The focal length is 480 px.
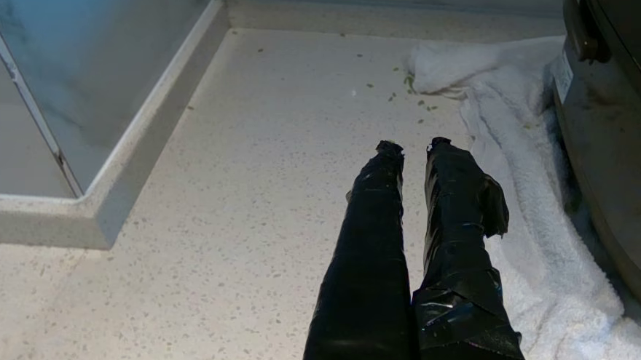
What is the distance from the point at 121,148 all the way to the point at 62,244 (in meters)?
0.089

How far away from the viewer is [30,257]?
1.269 ft

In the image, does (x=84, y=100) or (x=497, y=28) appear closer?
(x=84, y=100)

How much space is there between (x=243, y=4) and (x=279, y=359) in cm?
50.5

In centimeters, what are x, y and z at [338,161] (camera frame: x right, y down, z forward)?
(1.7, -1.8, 46.8)

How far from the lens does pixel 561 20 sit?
62.3cm

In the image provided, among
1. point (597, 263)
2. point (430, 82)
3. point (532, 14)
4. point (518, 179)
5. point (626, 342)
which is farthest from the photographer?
point (532, 14)

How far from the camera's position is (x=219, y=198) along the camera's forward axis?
429 mm

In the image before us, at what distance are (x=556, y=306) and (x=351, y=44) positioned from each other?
43.6 cm

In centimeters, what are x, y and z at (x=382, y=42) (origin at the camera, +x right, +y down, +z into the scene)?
(8.2, -18.3, 64.6)

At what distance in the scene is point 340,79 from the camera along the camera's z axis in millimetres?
580

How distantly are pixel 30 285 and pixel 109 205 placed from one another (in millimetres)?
80

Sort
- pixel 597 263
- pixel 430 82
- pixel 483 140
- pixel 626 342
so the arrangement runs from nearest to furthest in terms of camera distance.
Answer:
pixel 626 342
pixel 597 263
pixel 483 140
pixel 430 82

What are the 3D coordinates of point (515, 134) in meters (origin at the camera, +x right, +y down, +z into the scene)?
(0.191, -0.044, 0.462)

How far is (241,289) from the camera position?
35.8 cm

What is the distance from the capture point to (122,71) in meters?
0.420

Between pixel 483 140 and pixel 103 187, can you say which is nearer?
pixel 103 187

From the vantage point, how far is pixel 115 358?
0.322 m

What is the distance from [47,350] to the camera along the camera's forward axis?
1.079 feet

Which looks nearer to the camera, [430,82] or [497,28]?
[430,82]

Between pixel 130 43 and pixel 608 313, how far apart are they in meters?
0.435

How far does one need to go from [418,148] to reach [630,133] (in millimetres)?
210

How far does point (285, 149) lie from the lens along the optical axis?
0.481 m
